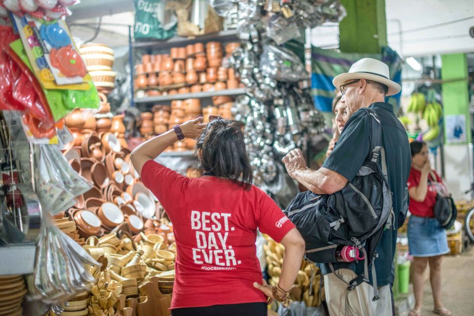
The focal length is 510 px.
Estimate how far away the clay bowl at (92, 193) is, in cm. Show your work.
Endpoints: (83, 194), (102, 193)
Real size ≈ 16.7 cm
Size in pixels = √((102 − 83)² + (194 − 193)²) = 19 px
Depth = focal length × real size / size in pixels = 510 × 16.7 / 19 = 448.3 cm
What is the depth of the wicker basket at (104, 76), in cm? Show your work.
Endpoints: (89, 74), (116, 75)
Real size ≈ 27.9 cm
Size in pixels = √((116 − 89)² + (75 − 74)²) = 27 px
Depth = focal length × real size / size in pixels = 510 × 27.9 / 27 = 527.0 cm
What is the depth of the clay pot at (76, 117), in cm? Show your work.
Endpoints: (65, 119), (86, 118)
Real size ≈ 19.5 cm
Size in pixels = √((86 − 65)² + (119 − 118)²) = 21 px
Depth = focal length × real size / size in pixels = 510 × 19.5 / 21 = 473.6 cm
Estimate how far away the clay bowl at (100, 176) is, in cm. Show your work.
Endpoints: (99, 162), (99, 188)
Real size ≈ 23.3 cm
Size in pixels = 188 − 162 = 26 px
Depth = focal length × real size / size in pixels = 510 × 23.3 / 26 = 457.0 cm
